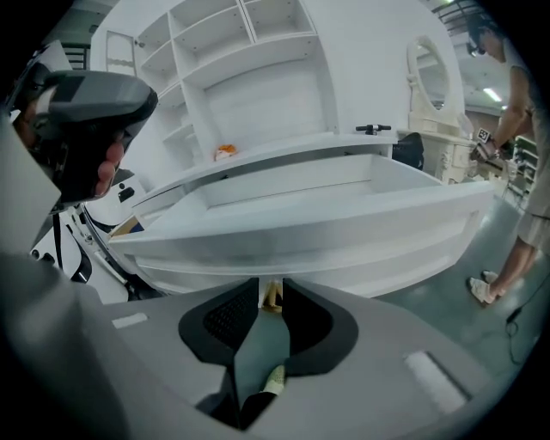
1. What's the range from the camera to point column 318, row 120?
approximately 65.3 cm
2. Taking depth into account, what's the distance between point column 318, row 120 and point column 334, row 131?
approximately 19.0 cm
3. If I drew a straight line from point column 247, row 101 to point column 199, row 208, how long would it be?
approximately 72.4 cm
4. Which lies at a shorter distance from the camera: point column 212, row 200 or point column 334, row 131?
point column 212, row 200
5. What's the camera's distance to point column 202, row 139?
approximately 58.6 cm
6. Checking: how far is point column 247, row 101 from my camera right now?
approximately 62.7 cm
